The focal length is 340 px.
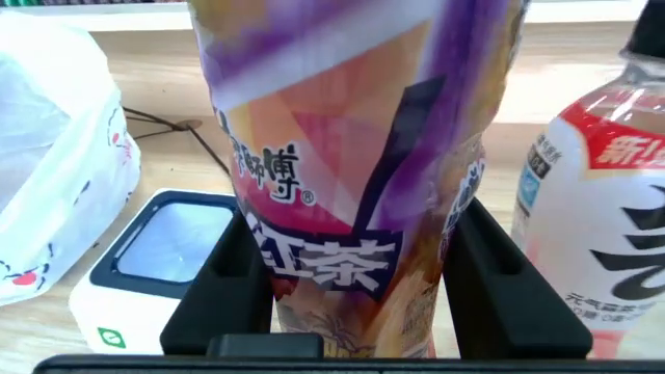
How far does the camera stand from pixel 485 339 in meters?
0.07

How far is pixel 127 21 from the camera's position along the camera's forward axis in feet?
1.38

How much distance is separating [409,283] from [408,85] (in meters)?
0.05

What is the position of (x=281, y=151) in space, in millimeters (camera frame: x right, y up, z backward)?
(-9, 7, -63)

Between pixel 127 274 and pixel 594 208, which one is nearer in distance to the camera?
pixel 594 208

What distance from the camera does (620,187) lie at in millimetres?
114

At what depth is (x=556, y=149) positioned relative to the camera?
0.432 ft

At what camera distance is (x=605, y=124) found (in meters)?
0.12

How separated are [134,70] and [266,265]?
63.6 cm

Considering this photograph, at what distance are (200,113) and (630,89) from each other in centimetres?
60.0

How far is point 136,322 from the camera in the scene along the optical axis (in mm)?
215

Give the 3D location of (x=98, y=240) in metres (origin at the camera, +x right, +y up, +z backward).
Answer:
(-0.232, -0.054, -0.342)

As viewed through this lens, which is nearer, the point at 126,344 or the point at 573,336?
the point at 573,336

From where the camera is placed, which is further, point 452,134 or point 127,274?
point 127,274

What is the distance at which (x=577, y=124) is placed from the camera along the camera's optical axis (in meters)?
0.13

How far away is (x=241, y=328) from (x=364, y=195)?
0.120 ft

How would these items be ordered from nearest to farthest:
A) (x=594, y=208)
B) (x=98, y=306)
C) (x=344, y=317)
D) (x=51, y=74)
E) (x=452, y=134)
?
(x=452, y=134), (x=344, y=317), (x=594, y=208), (x=98, y=306), (x=51, y=74)

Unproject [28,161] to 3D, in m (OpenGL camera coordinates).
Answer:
(-0.414, 0.034, -0.468)

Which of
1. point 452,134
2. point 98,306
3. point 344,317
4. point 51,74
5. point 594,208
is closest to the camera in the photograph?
point 452,134

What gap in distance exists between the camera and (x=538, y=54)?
17.99 inches

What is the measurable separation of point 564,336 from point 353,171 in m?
0.05

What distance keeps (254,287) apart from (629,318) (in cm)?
15.7

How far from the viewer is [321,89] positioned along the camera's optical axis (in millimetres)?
55
